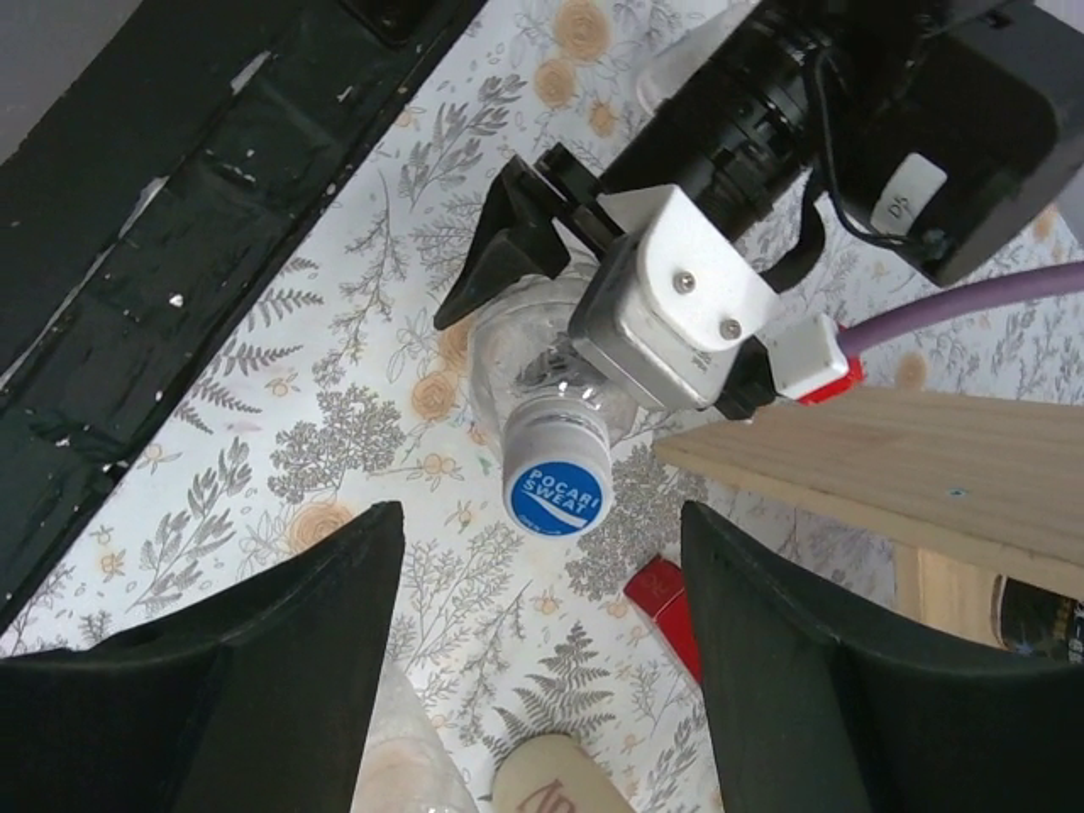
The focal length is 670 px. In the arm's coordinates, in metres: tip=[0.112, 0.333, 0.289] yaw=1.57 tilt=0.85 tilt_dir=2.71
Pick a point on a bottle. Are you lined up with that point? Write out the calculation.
Bottle: at (551, 415)
Where the gripper would land, going straight down: (345, 394)
Gap right in the picture ≈ 0.020 m
Gap up in the picture ≈ 0.014 m (measured in the arm's xy plane; from this camera angle, the point appears below the landing spot)
Picture right, in the arm's axes = (cos(yaw), sin(yaw)) = (cos(1.57), sin(1.57)) = (0.001, 1.000)
Picture up, in the arm's axes = (-sin(yaw), cos(yaw)) = (-1.000, 0.001)
Move = gap right × picture right + gap up × picture up = 0.020 × (0.001, 1.000) + 0.014 × (-1.000, 0.001) = (-0.014, 0.020) m
New position = tip + move = (0.112, 0.333) + (-0.014, 0.020) = (0.098, 0.353) m
Length of the move = √((-0.014)² + 0.020²) = 0.024 m
Lined up (within 0.02 m)? 0.024 ≥ 0.02, so no
